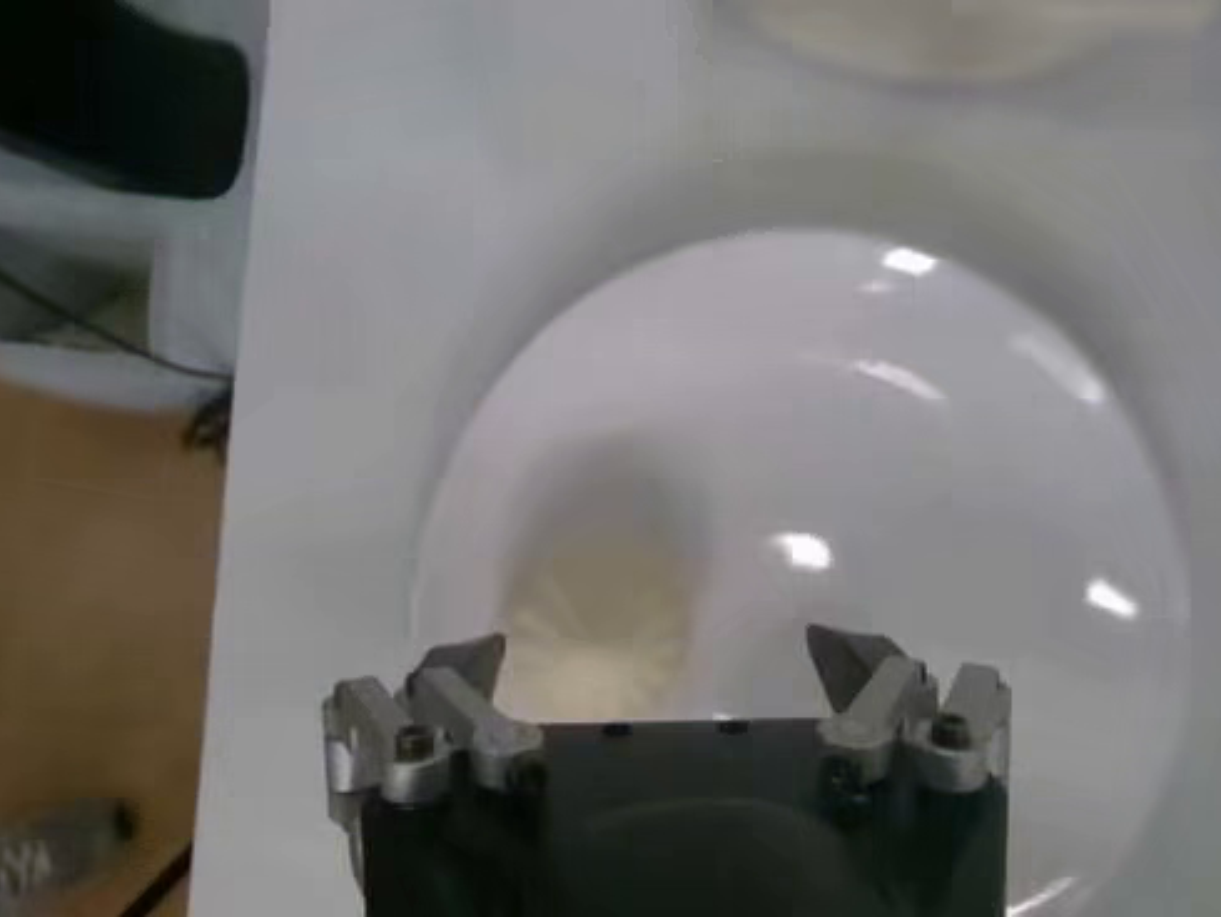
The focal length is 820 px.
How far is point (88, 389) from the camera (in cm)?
91.1
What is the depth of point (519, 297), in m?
0.358
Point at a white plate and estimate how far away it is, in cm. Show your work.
Pixel: (801, 437)
Edge pixels: (495, 392), (1187, 668)
Size in pixels = √((1187 − 495)² + (668 − 392)²) = 745 px
Physical size ≈ 30.9 cm
Depth = focal length × physical size ÷ size in pixels = 820 × 30.9 ÷ 745 = 34.0 cm
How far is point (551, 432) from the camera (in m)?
0.339
